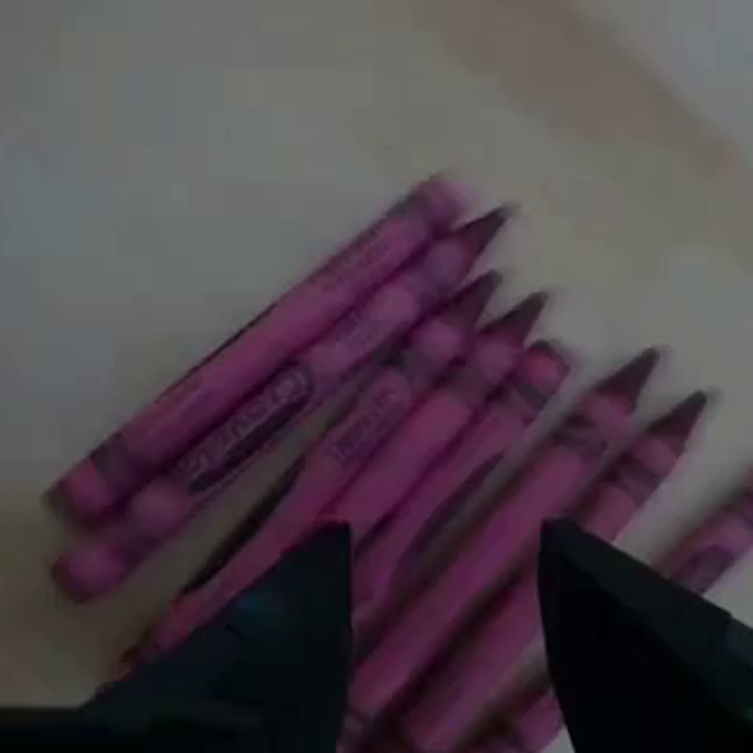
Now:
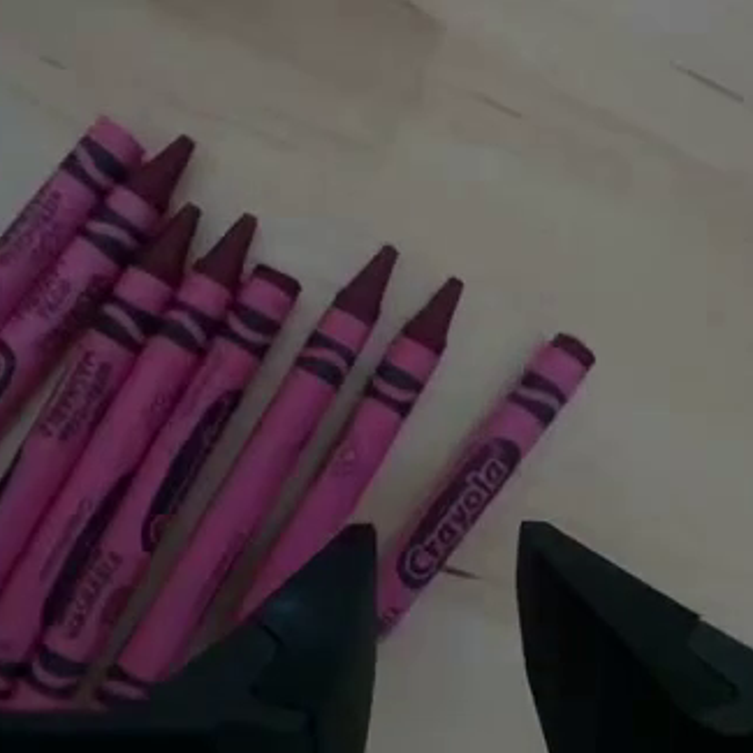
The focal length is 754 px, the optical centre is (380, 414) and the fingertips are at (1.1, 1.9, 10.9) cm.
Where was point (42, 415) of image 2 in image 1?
[329, 440]
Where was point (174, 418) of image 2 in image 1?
[446, 468]
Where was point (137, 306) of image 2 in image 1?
[431, 357]
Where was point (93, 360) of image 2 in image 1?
[390, 397]
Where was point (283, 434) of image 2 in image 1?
[536, 503]
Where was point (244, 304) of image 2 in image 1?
[521, 375]
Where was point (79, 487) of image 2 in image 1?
[345, 512]
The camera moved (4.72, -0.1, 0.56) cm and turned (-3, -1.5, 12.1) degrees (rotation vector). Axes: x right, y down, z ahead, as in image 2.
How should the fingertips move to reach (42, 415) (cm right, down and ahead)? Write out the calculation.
Same point in image 1: (329, 440)
Lens distortion: small
Corrected for the turn = (329, 440) rotated by (3, 1.5, -12.1) degrees = (351, 409)
Disparity in x = 351 - 42 = 309 px
Pixels from centre = 351 - 380 = -29 px
Depth = (focal length * move right - pixels from centre * move ahead) / disparity = (754 * 4.72 - (-29) * 0.56) / 309 = (3558.88 - (-16.24)) / 309 = 3575.12 / 309 = 11.6 cm
Right of the camera = (x - centre x) * depth / focal length = (42 - 380) * 11.6 / 754 = -5.2 cm
Down from the camera = (y - centre y) * depth / focal length = (415 - 414) * 11.6 / 754 = 0.0 cm
Offset = (right, down, depth) - fingertips = (-5.2, 0.0, 11.6) - (1.1, 1.9, 10.9) = (-6.3, -1.9, 0.7) cm
Would closing now pinch that exact spot? no
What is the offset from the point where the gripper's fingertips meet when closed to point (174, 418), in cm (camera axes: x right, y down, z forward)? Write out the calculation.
Same point in image 1: (446, 468)
Lens distortion: small
Corrected for the turn = (446, 468) rotated by (3, 1.5, -12.1) degrees = (471, 412)
Disparity in x = 471 - 174 = 297 px
Pixels from centre = 471 - 380 = 91 px
Depth = (focal length * move right - pixels from centre * move ahead) / disparity = (754 * 4.72 - 91 * 0.56) / 297 = (3558.88 - 50.96) / 297 = 3507.92 / 297 = 11.8 cm
Right of the camera = (x - centre x) * depth / focal length = (174 - 380) * 11.8 / 754 = -3.2 cm
Down from the camera = (y - centre y) * depth / focal length = (418 - 414) * 11.8 / 754 = 0.1 cm
Offset = (right, down, depth) - fingertips = (-3.2, 0.1, 11.8) - (1.1, 1.9, 10.9) = (-4.3, -1.8, 0.9) cm
Would closing now pinch that exact spot? maybe
